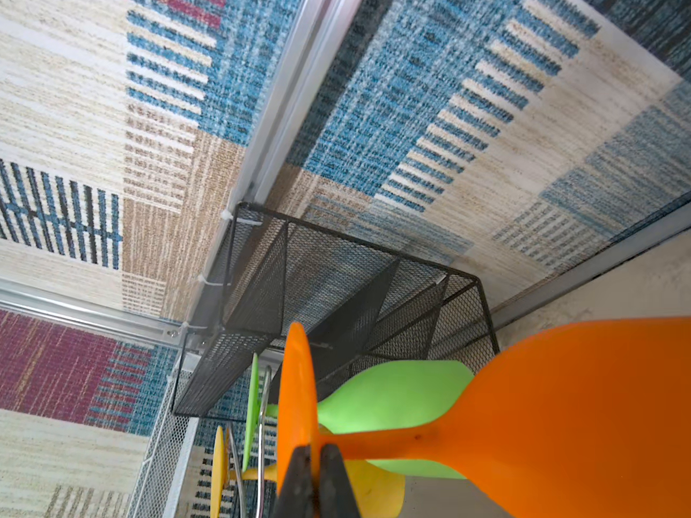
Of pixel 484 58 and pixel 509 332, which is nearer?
pixel 484 58

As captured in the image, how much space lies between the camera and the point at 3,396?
48.4 centimetres

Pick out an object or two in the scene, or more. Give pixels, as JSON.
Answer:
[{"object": "orange wine glass", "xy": [642, 449]}]

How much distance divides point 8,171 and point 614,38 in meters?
0.559

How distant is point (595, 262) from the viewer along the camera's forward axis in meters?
0.441

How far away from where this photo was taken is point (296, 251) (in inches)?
18.60

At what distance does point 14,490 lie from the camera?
0.446 m

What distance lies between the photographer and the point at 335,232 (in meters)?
0.373

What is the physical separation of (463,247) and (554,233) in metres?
0.097

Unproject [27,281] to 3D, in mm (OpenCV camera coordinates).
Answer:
(-505, 33, 530)

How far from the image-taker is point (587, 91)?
313 mm

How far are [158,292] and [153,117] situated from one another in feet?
1.010

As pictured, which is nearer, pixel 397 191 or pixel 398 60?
pixel 398 60

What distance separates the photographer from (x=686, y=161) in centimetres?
35.9

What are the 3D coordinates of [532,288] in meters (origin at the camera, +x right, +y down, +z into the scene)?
(0.244, 0.037, 0.501)

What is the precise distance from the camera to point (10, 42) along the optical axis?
0.259m

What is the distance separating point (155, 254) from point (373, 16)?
1.233ft

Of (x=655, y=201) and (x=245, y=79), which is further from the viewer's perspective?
(x=655, y=201)
